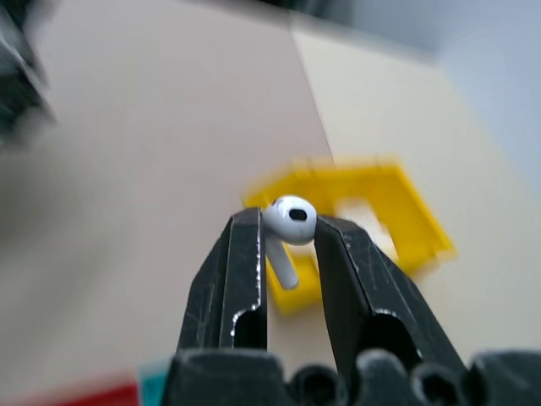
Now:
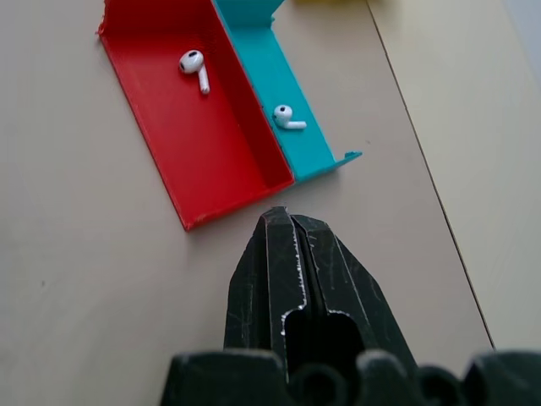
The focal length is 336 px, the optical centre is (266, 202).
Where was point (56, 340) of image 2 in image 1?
out of view
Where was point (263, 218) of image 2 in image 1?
on the gripper
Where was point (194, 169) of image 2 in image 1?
out of view
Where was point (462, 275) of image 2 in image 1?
out of view
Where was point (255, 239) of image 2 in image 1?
on the gripper
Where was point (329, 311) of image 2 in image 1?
on the gripper
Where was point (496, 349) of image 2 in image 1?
out of view
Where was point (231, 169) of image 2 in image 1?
out of view
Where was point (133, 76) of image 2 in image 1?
out of view
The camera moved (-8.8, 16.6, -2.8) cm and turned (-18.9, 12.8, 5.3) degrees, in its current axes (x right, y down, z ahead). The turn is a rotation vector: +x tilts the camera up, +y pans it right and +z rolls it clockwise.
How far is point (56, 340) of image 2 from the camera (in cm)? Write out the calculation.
In image 1: out of view, so can't triangulate
Depth: about 16.1 cm
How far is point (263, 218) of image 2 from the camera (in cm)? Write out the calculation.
In image 1: it moves with the camera, so can't triangulate
Depth: about 8.4 cm
